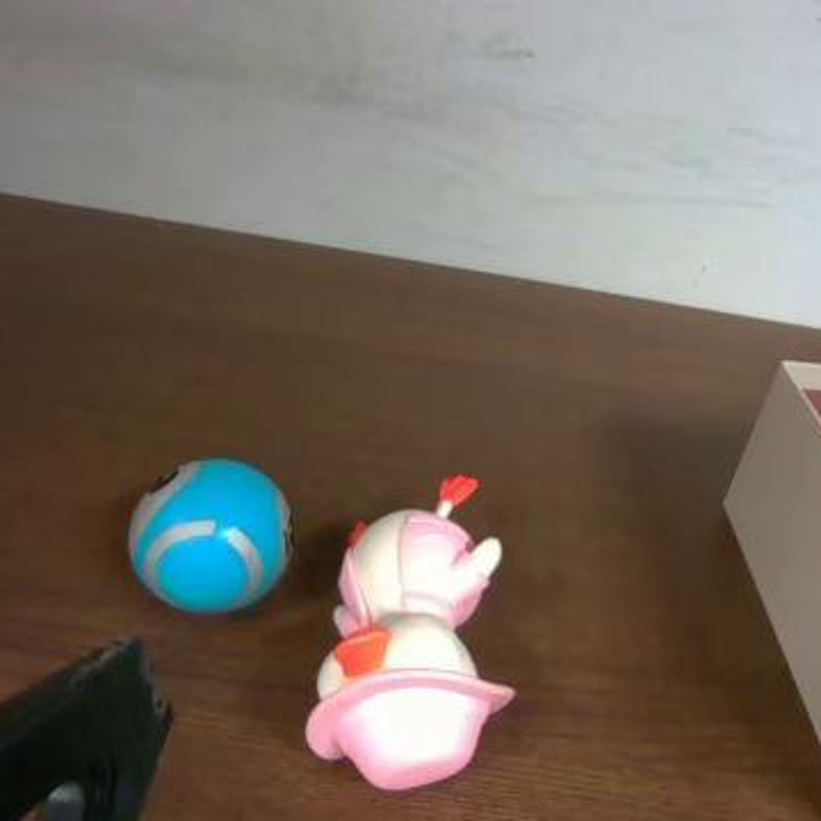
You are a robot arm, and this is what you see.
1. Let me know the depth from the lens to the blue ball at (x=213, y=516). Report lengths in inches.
10.4
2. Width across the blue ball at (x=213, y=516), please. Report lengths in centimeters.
5.4
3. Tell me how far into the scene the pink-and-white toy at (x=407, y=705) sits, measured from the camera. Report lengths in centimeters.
22.7
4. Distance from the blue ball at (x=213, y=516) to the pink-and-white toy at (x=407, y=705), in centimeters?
10.0
